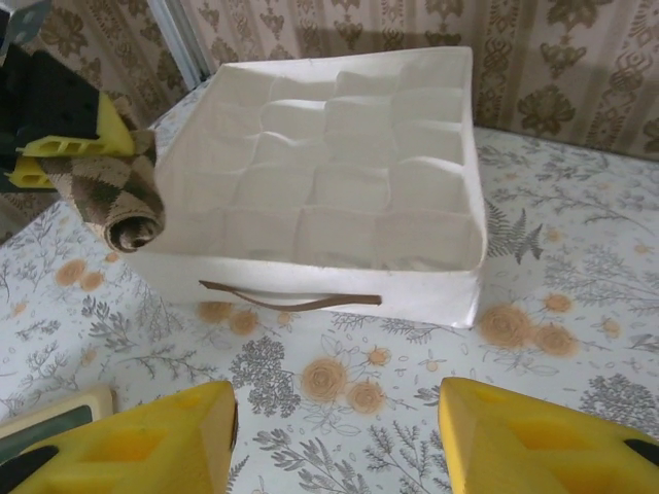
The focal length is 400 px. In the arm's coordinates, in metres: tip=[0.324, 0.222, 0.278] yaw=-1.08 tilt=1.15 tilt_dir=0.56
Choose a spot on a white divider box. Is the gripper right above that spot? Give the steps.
White divider box: pixel (432, 288)
Going straight down, the gripper lands: below the image
Error right in the image ≈ 0.049 m
Error up in the image ≈ 0.140 m
Image right, in the arm's axes = (cos(yaw), sin(yaw)) = (cos(-1.08), sin(-1.08)) = (0.471, -0.882)
Image up, in the arm's axes = (-sin(yaw), cos(yaw)) = (0.882, 0.471)
Move = error right × image right + error up × image up = 0.049 × (0.471, -0.882) + 0.140 × (0.882, 0.471) = (0.147, 0.023) m
Target = tip + move = (0.324, 0.222) + (0.147, 0.023) = (0.471, 0.245) m
Distance to move = √(0.147² + 0.023²) = 0.149 m
Lined up (within 0.02 m)? 0.149 ≥ 0.02, so no
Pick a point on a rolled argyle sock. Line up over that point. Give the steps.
Rolled argyle sock: pixel (118, 201)
Going straight down, the gripper lands: below the image
Error right in the image ≈ -0.129 m
Error up in the image ≈ 0.135 m
Image right, in the arm's axes = (cos(yaw), sin(yaw)) = (cos(-1.08), sin(-1.08)) = (0.471, -0.882)
Image up, in the arm's axes = (-sin(yaw), cos(yaw)) = (0.882, 0.471)
Move = error right × image right + error up × image up = -0.129 × (0.471, -0.882) + 0.135 × (0.882, 0.471) = (0.058, 0.177) m
Target = tip + move = (0.324, 0.222) + (0.058, 0.177) = (0.382, 0.399) m
Distance to move = √(0.058² + 0.177²) = 0.186 m
Already lined up (within 0.02 m)? 0.186 ≥ 0.02, so no
